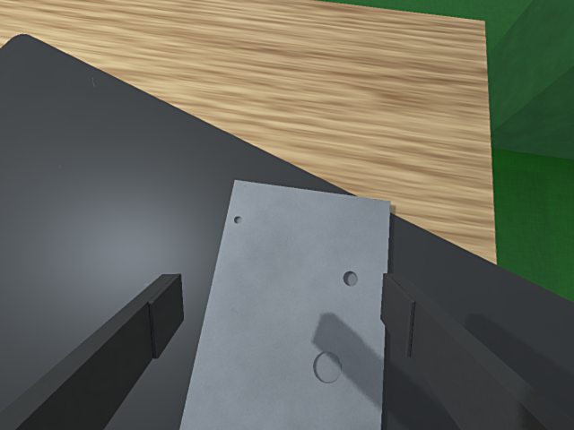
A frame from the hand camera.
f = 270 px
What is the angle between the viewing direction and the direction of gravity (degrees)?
roughly 17°
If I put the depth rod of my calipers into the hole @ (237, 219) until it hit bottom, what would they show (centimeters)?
roughly 0.3 centimeters
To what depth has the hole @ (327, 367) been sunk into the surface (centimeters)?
roughly 0.3 centimeters
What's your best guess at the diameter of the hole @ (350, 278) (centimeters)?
roughly 1.1 centimeters
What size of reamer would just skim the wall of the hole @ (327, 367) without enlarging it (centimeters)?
roughly 1.9 centimeters
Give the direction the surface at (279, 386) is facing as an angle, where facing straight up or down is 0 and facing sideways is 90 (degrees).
roughly 0°
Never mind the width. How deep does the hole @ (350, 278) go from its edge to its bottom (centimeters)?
roughly 0.6 centimeters
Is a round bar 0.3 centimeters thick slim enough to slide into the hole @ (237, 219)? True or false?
true
